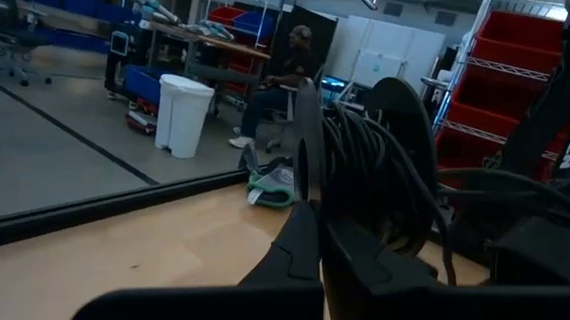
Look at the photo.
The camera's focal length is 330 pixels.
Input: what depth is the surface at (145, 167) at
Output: Roughly 2.44 m
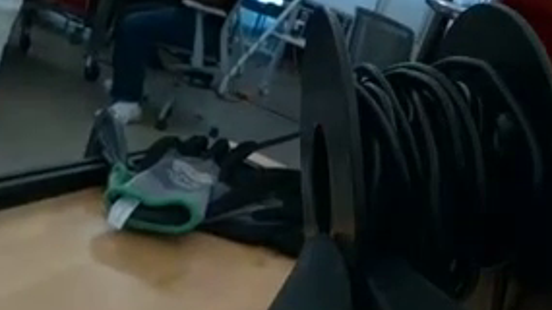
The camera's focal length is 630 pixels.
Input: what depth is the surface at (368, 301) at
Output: Roughly 0.08 m
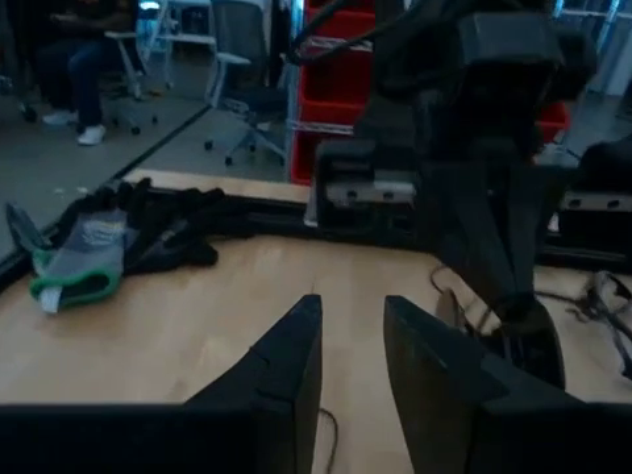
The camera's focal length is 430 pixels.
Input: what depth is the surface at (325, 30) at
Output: Roughly 1.62 m
